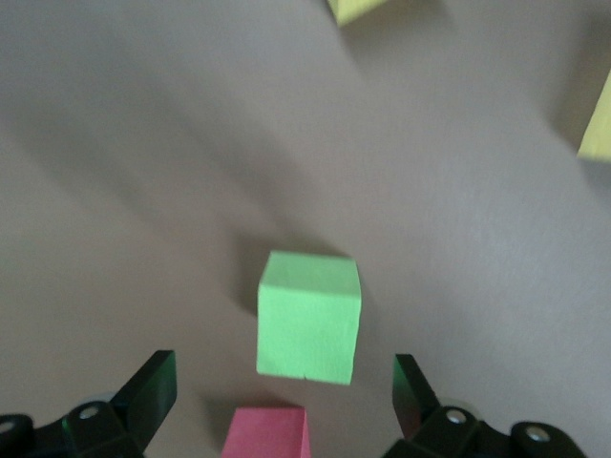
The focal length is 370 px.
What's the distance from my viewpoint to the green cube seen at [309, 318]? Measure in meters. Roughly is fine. 0.21 m.
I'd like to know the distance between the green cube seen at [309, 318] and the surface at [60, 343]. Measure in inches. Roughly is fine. 9 in.
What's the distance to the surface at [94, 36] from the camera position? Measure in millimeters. 234 mm.
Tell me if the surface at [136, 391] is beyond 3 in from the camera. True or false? True.
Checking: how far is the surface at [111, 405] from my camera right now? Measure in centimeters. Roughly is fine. 11 cm.
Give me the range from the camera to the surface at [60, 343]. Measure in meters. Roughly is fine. 0.30 m.
